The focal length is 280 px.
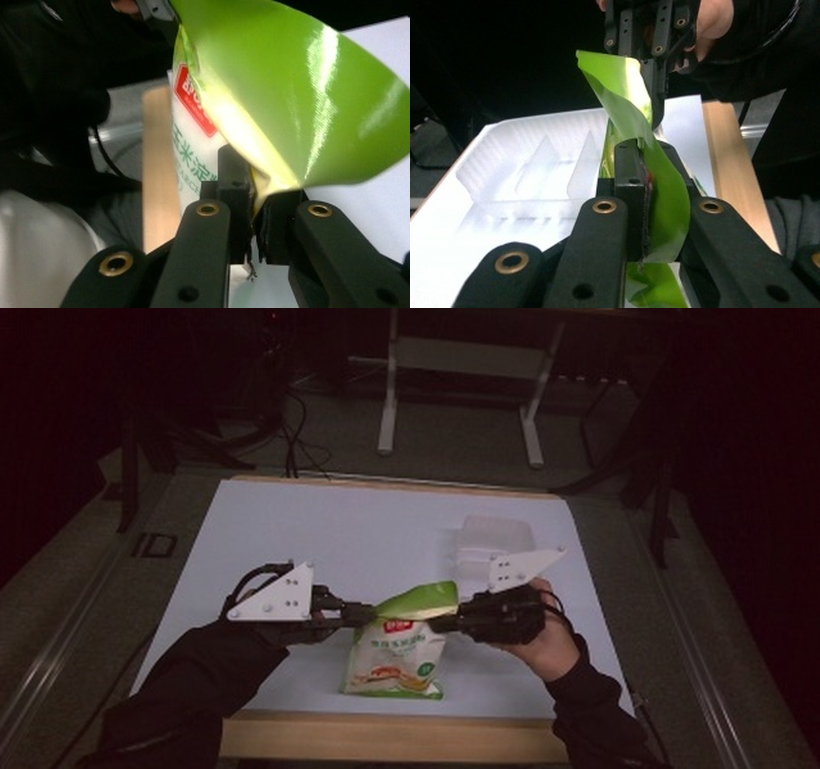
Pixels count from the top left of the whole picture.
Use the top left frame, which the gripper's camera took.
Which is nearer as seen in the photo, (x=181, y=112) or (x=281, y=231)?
(x=281, y=231)

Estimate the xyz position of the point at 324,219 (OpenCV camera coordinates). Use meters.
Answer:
(0.029, 0.016, 0.066)

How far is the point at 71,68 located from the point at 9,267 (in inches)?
8.63

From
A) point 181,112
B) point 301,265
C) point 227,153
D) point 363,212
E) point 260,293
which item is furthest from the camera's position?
point 363,212

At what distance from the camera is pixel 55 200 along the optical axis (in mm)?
387

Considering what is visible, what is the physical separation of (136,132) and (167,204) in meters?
1.239

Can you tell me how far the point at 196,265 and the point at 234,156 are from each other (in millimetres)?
49

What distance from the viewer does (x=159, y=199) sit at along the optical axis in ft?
1.244

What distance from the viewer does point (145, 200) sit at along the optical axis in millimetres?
382

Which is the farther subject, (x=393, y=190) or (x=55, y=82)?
(x=55, y=82)

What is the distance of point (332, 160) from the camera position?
8.7 cm

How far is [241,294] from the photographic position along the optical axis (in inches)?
10.40

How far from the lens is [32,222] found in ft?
1.054

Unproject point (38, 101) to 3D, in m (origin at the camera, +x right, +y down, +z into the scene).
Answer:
(-0.213, -0.069, 0.369)

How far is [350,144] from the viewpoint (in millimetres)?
87

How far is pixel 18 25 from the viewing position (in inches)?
11.98

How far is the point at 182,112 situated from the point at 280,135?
0.052 m

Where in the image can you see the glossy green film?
(295, 97)
